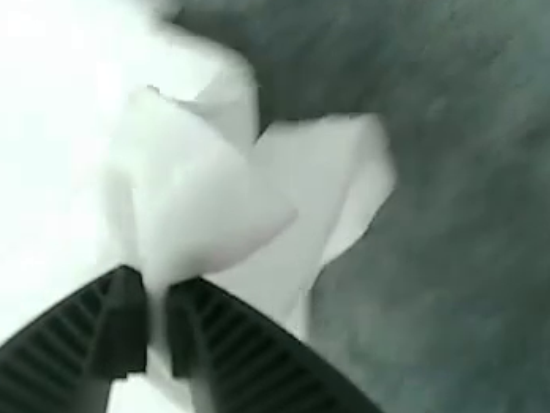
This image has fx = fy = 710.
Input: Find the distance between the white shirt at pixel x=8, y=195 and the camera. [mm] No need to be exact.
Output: 301
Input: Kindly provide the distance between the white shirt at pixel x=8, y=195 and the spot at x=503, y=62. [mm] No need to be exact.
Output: 204
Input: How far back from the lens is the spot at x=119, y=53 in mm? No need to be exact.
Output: 288
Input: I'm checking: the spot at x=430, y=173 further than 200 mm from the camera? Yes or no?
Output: yes
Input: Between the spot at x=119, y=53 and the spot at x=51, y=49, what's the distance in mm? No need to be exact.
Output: 34
